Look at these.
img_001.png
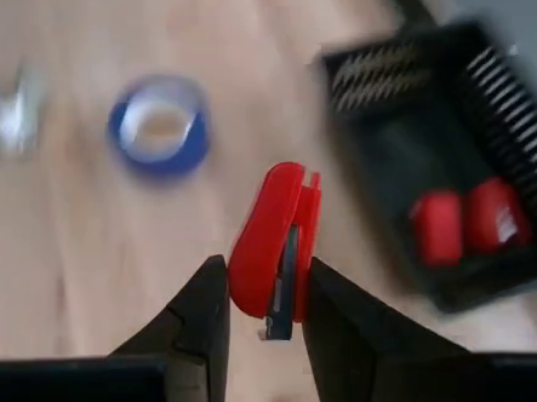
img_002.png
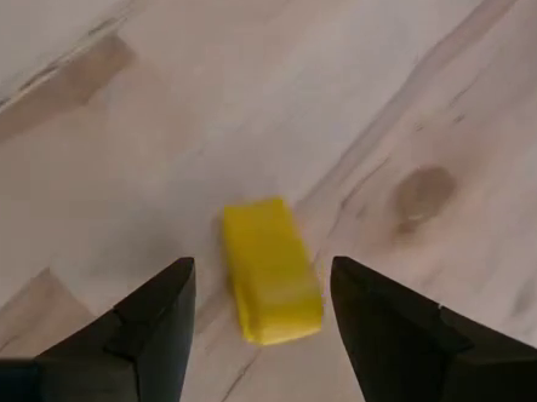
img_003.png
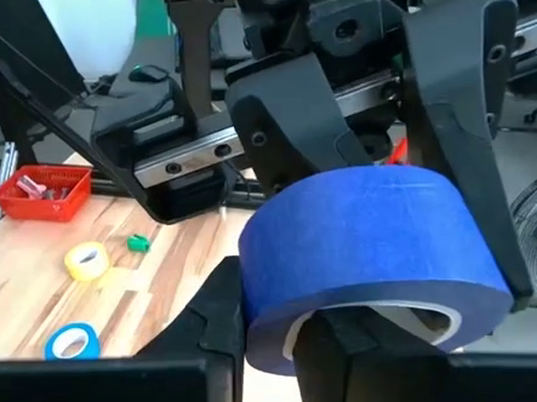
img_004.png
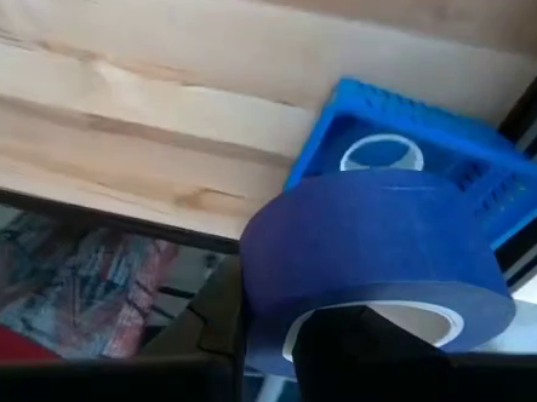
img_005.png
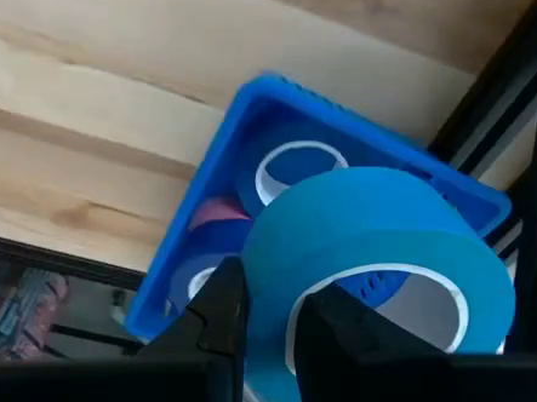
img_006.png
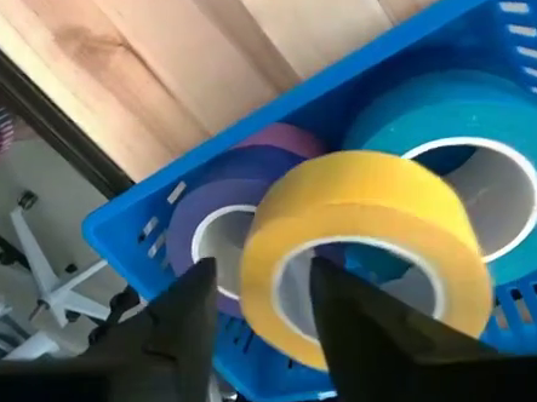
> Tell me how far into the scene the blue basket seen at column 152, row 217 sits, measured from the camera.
Approximately 6.4 inches.
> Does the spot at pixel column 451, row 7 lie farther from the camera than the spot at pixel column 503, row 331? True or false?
False.
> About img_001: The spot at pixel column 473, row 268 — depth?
Approximately 9.3 inches.
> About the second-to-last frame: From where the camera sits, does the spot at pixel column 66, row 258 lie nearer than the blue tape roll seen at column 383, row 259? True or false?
False.
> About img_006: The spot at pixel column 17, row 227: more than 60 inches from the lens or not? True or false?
False.
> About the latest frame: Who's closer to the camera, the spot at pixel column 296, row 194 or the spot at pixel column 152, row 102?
The spot at pixel column 296, row 194.
